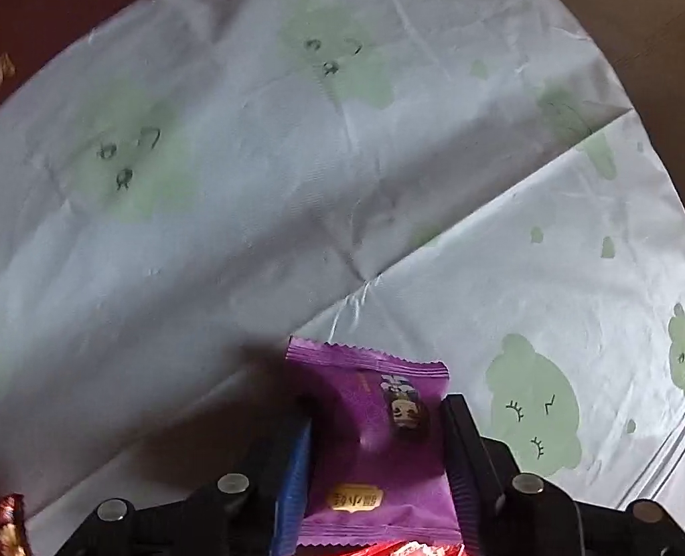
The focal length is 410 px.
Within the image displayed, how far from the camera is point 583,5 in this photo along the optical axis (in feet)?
2.65

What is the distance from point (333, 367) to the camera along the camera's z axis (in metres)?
0.12

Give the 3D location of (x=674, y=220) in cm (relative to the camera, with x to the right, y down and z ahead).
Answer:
(21.1, -4.0, 19.9)

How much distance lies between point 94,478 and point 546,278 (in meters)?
0.19

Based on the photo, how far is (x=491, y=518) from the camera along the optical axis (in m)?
0.07

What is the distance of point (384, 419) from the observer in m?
0.10

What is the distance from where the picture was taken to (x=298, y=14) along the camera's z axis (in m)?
0.16

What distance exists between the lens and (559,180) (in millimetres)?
175

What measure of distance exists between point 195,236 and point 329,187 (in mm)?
51

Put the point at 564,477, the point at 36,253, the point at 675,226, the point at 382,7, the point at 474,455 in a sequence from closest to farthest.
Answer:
the point at 474,455 → the point at 36,253 → the point at 564,477 → the point at 382,7 → the point at 675,226

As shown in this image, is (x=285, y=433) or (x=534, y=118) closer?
(x=285, y=433)

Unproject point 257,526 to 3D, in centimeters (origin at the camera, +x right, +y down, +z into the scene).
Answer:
(-1.7, 4.7, 6.7)

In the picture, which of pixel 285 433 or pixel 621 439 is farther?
pixel 621 439

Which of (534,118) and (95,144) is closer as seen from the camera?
(95,144)

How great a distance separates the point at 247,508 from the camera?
7.1 cm

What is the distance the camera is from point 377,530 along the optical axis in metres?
0.09

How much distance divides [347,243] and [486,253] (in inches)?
2.24

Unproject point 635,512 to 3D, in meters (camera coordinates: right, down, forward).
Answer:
(0.058, 0.047, 0.057)

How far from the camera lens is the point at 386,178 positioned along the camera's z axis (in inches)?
6.06

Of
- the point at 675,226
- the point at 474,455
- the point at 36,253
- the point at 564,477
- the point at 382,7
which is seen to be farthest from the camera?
the point at 675,226

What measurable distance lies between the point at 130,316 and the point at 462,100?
164mm

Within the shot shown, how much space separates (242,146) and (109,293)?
70 mm

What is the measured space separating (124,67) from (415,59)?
129 millimetres
